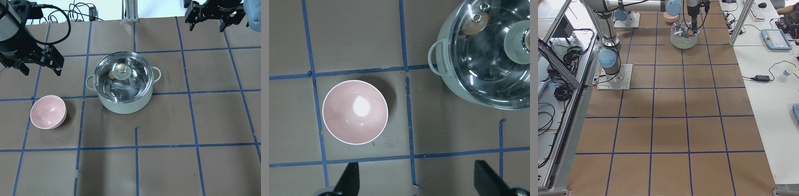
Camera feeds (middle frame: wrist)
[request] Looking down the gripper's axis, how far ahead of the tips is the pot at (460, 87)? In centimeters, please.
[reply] around 21.1 cm
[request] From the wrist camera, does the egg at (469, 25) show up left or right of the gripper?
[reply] right
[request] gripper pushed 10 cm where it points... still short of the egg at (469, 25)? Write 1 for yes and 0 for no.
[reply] 1
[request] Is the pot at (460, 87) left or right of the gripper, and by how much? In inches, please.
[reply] 4.0 in right
